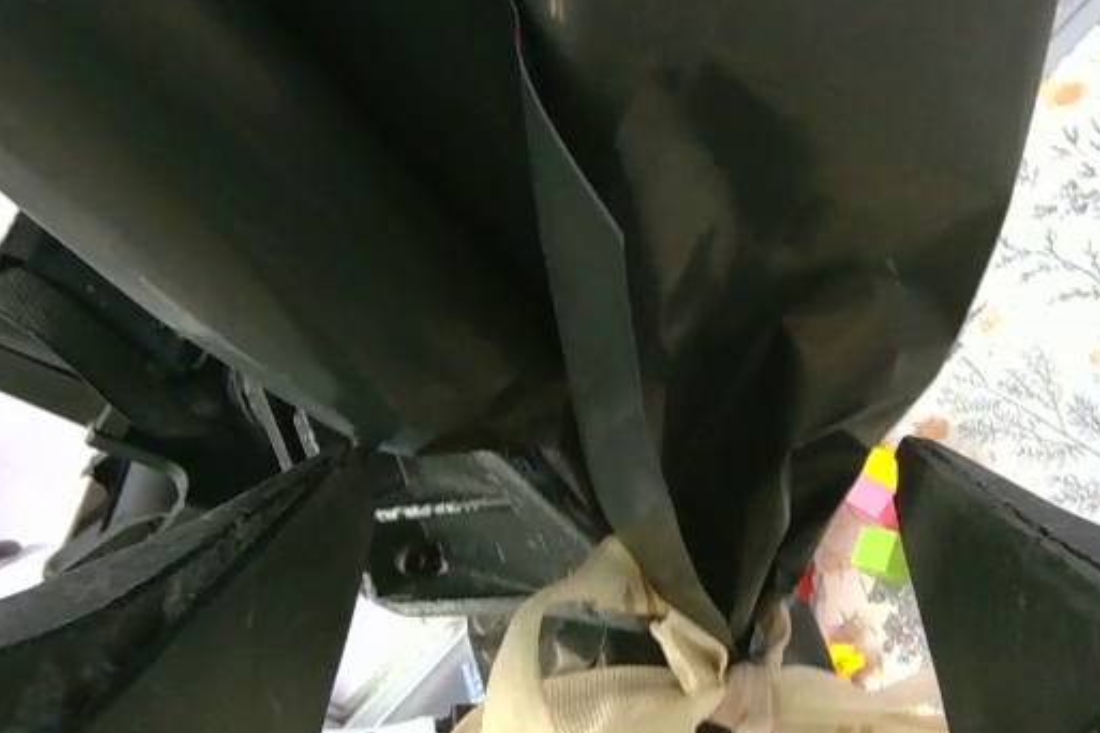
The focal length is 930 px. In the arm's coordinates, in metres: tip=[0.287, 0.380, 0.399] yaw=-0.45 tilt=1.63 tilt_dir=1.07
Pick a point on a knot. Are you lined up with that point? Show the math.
Knot: pixel (745, 712)
Spot straight below the gripper: (632, 461)
Gap right in the picture ≈ -0.007 m (as if seen from straight overhead; perspective puts the point's pixel right of the landing spot)
Gap up in the picture ≈ -0.028 m
Picture right, in the arm's axes = (cos(yaw), sin(yaw)) = (cos(-0.45), sin(-0.45)) = (0.900, -0.435)
Picture up, in the arm's axes = (-sin(yaw), cos(yaw)) = (0.435, 0.900)
Move = gap right × picture right + gap up × picture up = -0.007 × (0.900, -0.435) + (-0.028) × (0.435, 0.900) = (-0.018, -0.022) m
Target = tip + move = (0.287, 0.380) + (-0.018, -0.022) = (0.269, 0.358) m
Distance to move = √((-0.018)² + (-0.022)²) = 0.028 m
Lined up (within 0.02 m)? 0.028 ≥ 0.02, so no
